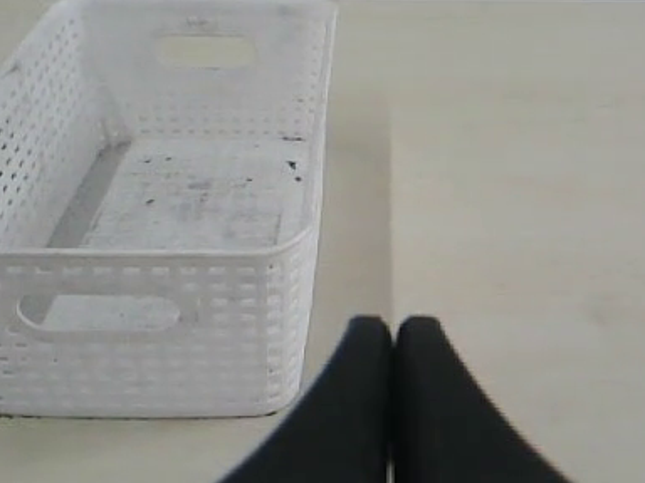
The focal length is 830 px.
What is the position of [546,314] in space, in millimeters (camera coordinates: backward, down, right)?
(-379, 33, 103)

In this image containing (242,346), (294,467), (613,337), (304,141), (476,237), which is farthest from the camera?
(304,141)

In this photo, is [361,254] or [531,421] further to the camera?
[361,254]

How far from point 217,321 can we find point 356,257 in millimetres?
128

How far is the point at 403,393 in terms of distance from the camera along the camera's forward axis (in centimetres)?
9.6

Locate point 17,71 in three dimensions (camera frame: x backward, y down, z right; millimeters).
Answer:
(-384, -78, -139)

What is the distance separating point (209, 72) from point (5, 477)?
0.783ft

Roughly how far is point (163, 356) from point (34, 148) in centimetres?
15.0

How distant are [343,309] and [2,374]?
0.143 meters

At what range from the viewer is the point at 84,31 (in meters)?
0.452

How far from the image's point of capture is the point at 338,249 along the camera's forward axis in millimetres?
415

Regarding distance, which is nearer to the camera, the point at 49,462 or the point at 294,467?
the point at 294,467

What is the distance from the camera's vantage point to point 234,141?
0.494 meters

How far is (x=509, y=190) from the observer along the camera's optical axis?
17.83 inches

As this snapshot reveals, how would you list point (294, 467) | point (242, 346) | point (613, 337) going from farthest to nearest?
1. point (613, 337)
2. point (242, 346)
3. point (294, 467)

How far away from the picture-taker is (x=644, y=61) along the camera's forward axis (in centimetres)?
56.9

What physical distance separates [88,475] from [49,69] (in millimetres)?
204

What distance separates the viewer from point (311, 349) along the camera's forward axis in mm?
365

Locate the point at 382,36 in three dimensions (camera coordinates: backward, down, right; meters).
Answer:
(-0.610, -0.154, 0.045)

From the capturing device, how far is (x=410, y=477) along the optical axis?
3.53 inches

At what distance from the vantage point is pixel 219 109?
48.4 centimetres

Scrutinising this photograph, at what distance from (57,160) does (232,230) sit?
96mm
